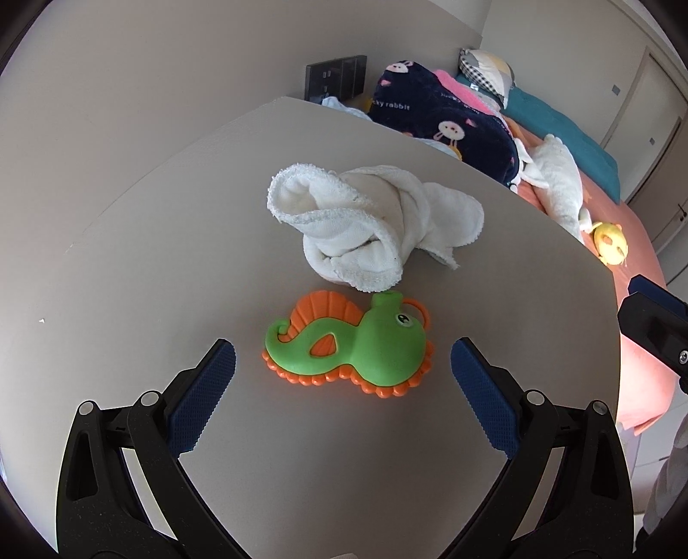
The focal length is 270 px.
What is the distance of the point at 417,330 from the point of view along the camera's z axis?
0.112 meters

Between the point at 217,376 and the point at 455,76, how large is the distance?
1774 millimetres

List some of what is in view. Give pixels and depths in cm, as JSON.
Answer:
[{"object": "knotted white towel", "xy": [369, 224], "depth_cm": 9.0}, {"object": "beige table", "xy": [171, 240], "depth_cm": 15.1}]

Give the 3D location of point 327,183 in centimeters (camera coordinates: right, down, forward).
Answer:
(-0.6, -3.1, 8.9)

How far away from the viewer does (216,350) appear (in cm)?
9.4

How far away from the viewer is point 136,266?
0.450 feet

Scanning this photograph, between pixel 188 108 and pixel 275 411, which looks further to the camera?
pixel 188 108

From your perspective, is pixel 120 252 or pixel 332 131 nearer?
pixel 120 252

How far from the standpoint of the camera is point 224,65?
0.601 ft

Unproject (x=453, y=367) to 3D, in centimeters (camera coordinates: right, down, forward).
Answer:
(4.8, 4.1, 10.5)

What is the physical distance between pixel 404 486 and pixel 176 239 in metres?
0.199

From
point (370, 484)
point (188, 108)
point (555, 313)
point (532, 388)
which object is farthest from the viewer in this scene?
point (188, 108)

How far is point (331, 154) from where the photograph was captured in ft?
0.717

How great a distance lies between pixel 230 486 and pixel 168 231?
0.163 meters

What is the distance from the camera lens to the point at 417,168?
22.2cm

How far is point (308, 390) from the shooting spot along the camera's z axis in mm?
117

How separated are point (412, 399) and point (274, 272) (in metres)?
0.102

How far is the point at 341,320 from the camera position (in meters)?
0.113
